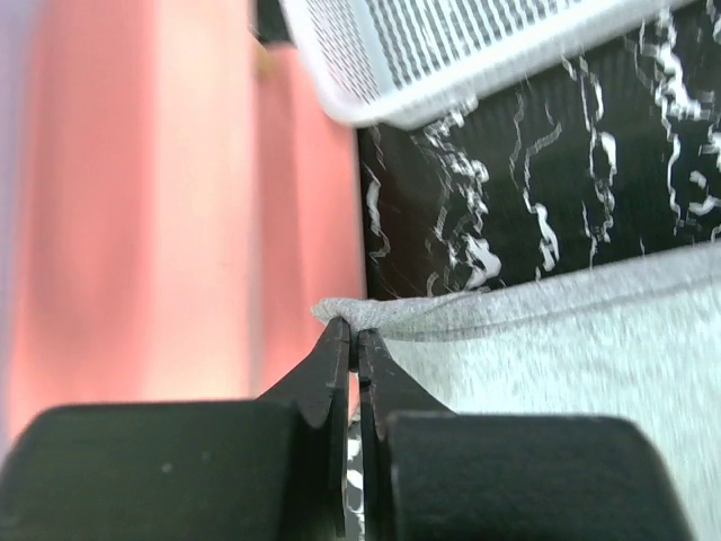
Q: Report the depth value at the surface at 611,64.
A: About 13.7 in.
Q: Which of these is closer to the viewer: the surface at 613,76 or the surface at 23,189?
A: The surface at 23,189 is closer.
Q: Let me know the depth of the surface at 521,43.
A: Somewhere near 11.0 in.
Q: How far does the surface at 246,142 lie from the point of view of this shot?
A: It's roughly 9.2 in from the lens.
Q: At what distance from the camera does the surface at 345,218 appear?
A: The camera is 15.1 in from the surface at 345,218.
Q: What distance is the surface at 391,197 from the camera at?
A: Its depth is about 15.8 in.
